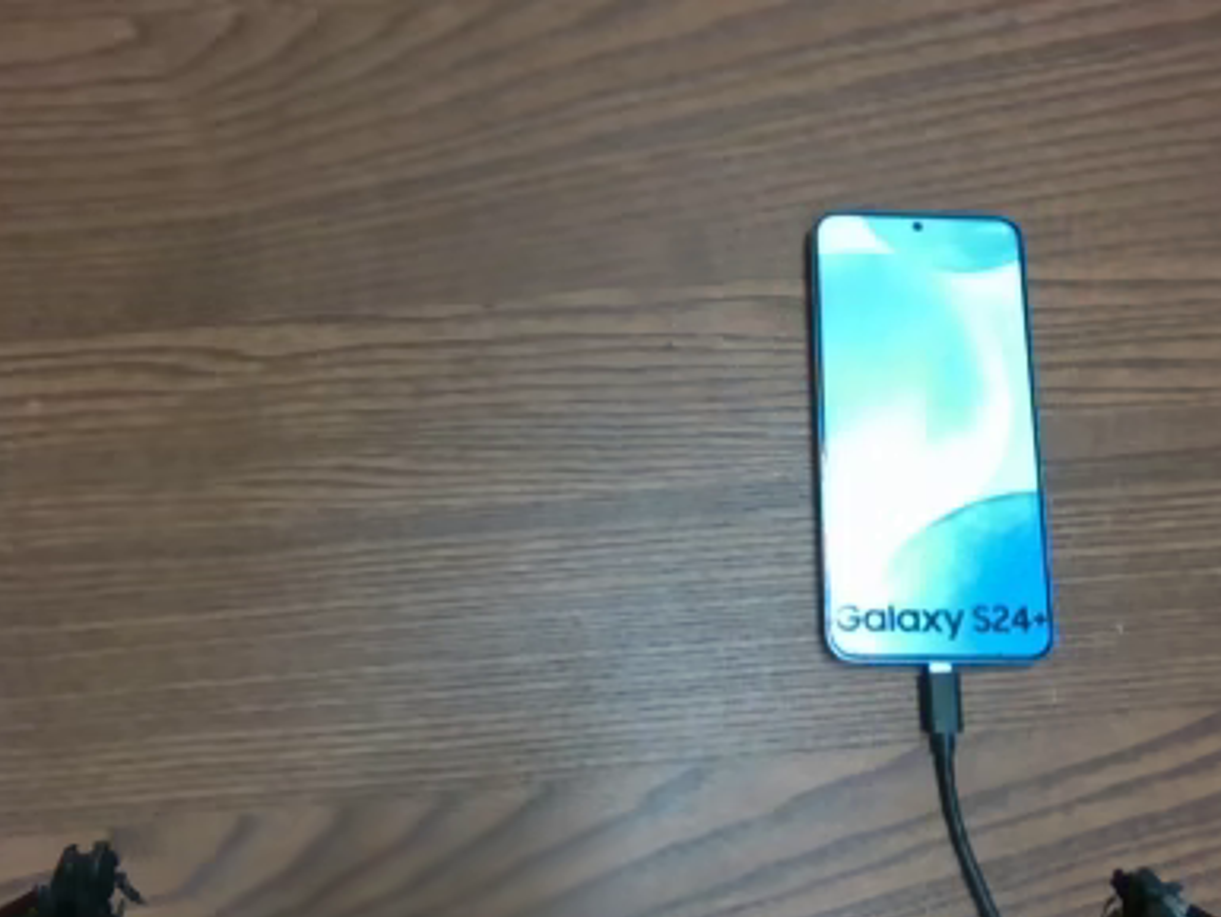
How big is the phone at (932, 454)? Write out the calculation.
Actual size ≈ 15.6 cm
Endpoints: (923, 217), (940, 660)
Apparent size = √((940 − 923)² + (660 − 217)²) = 443 px
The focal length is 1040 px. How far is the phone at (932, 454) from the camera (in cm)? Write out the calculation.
Distance = focal length × actual size / apparent size = 1040 × 15.6 / 443 = 36.6 cm
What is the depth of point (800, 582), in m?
0.342
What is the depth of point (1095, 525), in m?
0.352
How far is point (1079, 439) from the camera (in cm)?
35.8
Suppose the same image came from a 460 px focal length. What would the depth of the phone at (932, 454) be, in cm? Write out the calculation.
Distance = focal length × actual size / apparent size = 460 × 15.6 / 443 = 16.2 cm
